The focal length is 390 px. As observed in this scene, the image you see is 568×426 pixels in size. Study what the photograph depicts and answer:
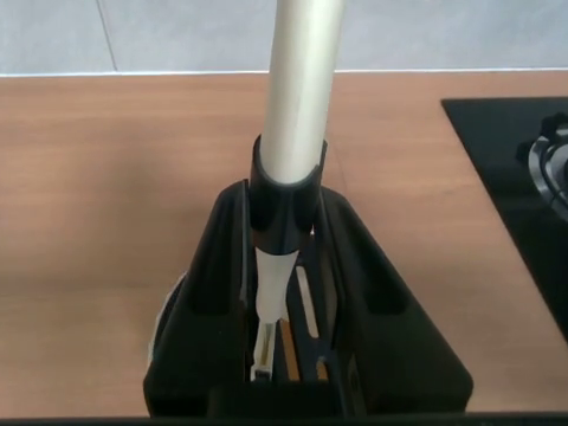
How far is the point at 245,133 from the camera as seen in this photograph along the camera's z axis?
54.1 centimetres

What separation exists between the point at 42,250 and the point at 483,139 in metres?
0.631

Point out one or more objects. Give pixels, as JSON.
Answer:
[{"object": "utensil", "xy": [297, 82]}]

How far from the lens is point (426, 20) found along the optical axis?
2.004 ft

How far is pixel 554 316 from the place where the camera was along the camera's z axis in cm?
46.0

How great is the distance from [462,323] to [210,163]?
1.178ft

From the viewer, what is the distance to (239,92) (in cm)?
58.4

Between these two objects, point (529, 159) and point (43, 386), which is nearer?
point (43, 386)

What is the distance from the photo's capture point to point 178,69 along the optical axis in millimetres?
602

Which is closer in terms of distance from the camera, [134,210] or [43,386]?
[43,386]

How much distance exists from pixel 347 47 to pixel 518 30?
0.289m

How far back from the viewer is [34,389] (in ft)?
1.078

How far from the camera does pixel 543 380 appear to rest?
430 mm

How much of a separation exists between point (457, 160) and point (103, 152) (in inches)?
19.76

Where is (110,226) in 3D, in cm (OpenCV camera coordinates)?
(-20.0, 1.6, 42.8)

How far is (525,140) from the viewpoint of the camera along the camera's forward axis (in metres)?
0.621

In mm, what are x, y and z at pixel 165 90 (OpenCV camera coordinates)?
(-177, -183, 561)

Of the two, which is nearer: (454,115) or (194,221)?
(194,221)
